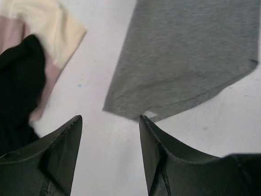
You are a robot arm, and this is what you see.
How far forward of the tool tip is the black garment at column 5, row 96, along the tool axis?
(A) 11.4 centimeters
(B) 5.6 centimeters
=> A
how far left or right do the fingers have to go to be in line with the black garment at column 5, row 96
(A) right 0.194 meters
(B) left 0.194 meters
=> B
